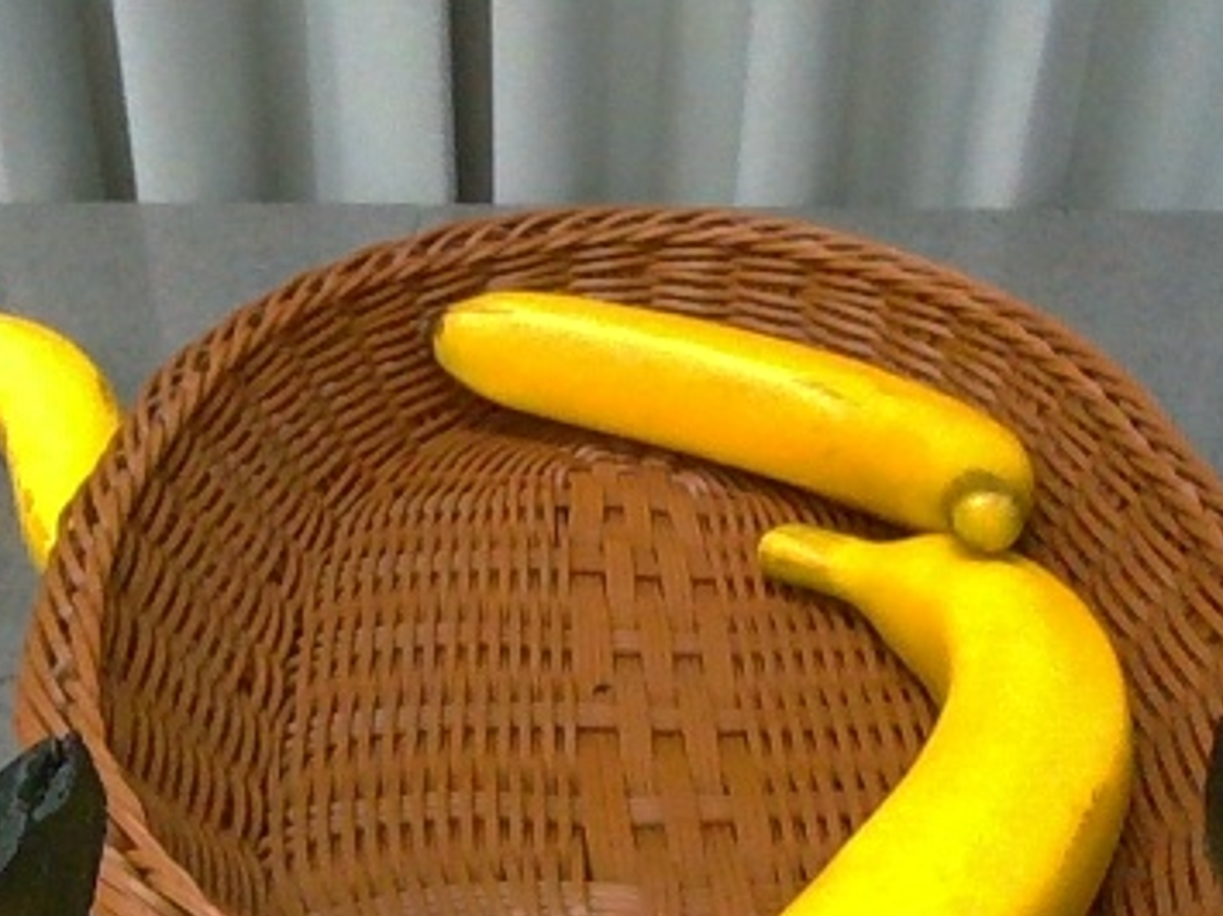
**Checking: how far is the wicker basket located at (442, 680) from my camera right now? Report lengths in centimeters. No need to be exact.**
About 33 cm

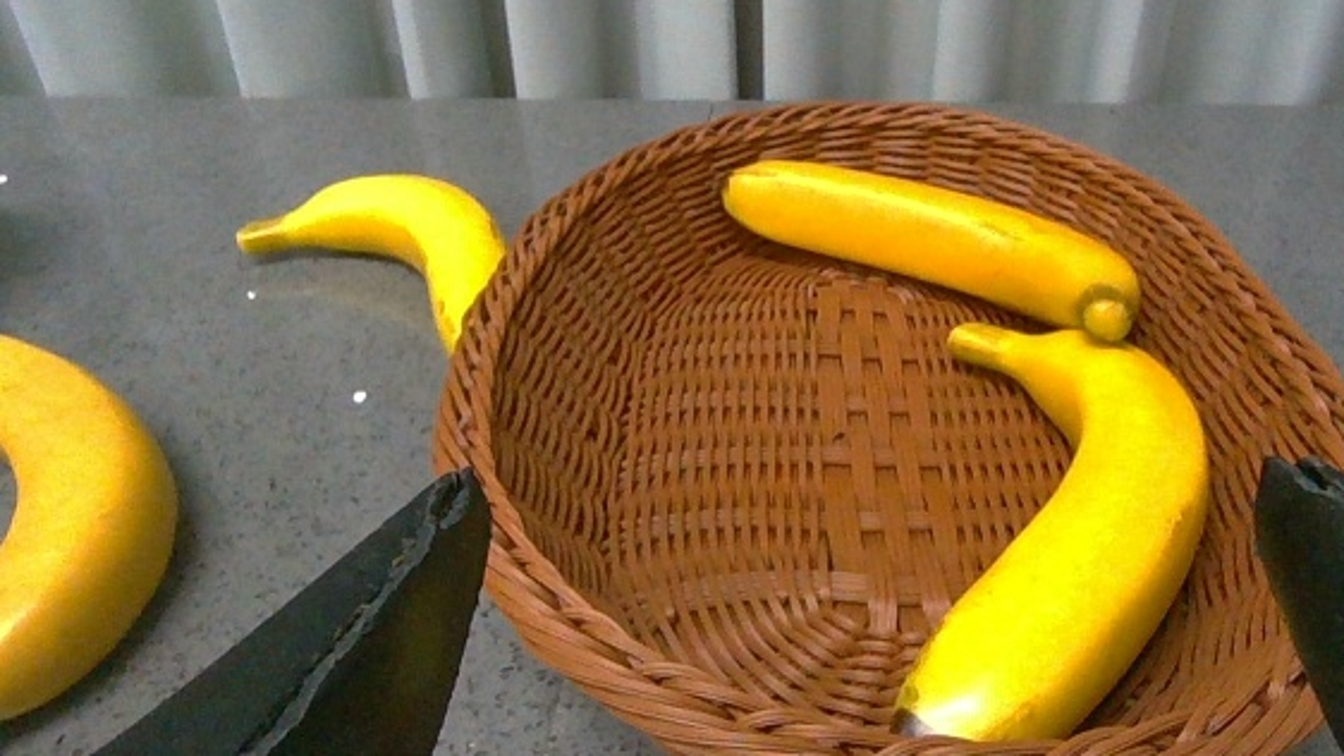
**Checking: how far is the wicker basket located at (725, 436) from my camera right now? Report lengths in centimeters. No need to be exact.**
About 32 cm

